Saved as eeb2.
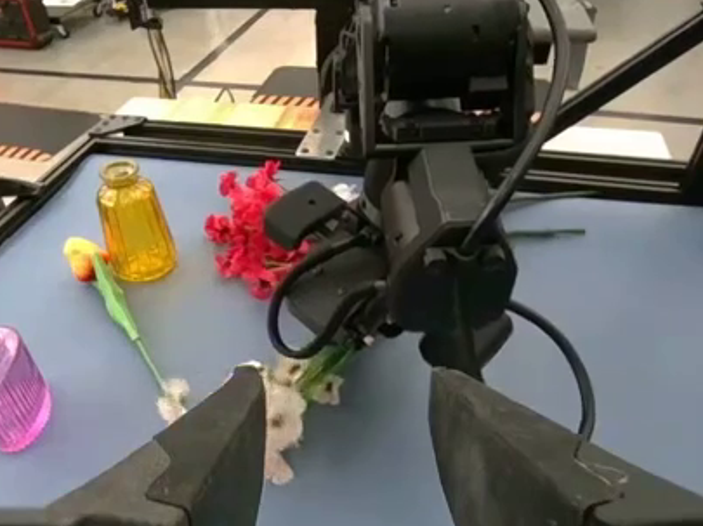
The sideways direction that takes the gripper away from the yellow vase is right.
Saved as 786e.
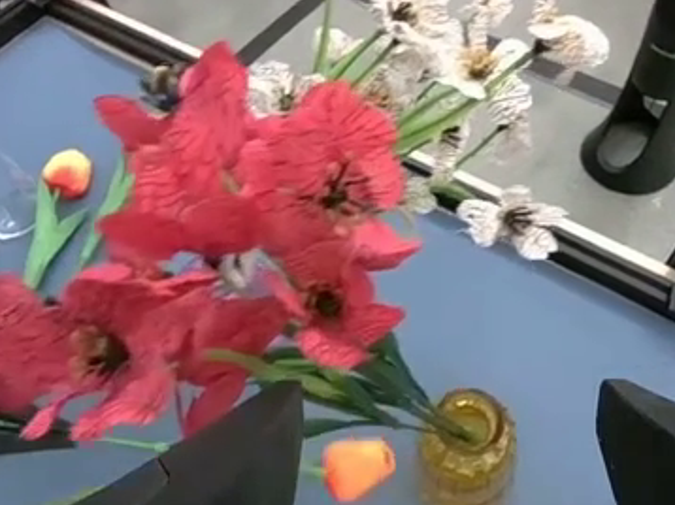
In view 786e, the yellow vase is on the right.
